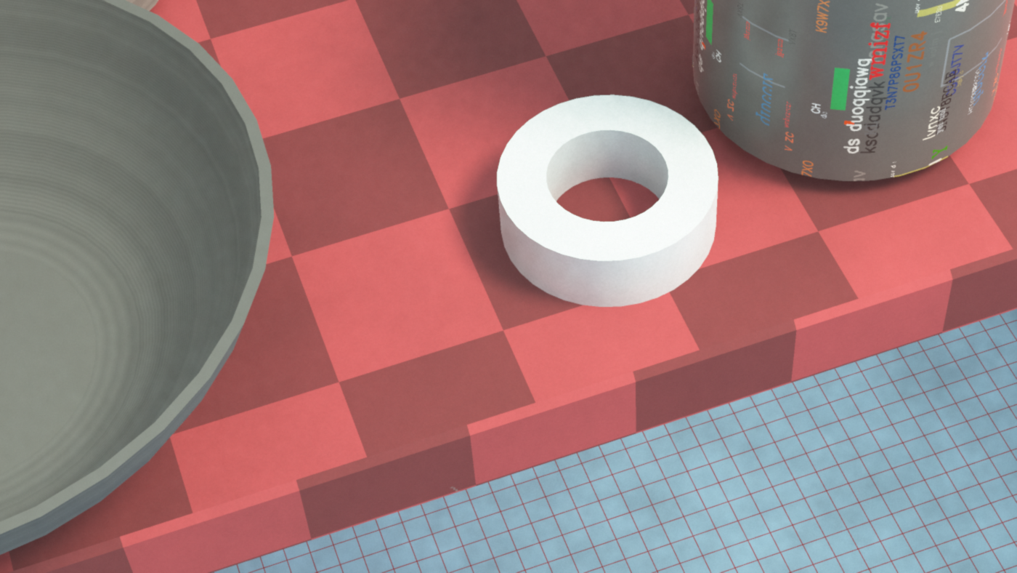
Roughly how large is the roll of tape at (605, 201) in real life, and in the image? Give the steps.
True size ≈ 5.6 cm
Opposite edges: (498, 201), (716, 201)
Size in the image = 716 - 498 = 218 px
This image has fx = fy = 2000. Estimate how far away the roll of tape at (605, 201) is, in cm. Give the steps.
Depth = focal length × true size / size in the image = 2000 × 5.6 / 218 = 51.4 cm
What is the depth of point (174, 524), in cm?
48.6
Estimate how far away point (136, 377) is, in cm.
50.4
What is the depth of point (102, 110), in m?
0.53
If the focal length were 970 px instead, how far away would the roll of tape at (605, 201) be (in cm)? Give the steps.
Depth = focal length × true size / size in the image = 970 × 5.6 / 218 = 24.9 cm
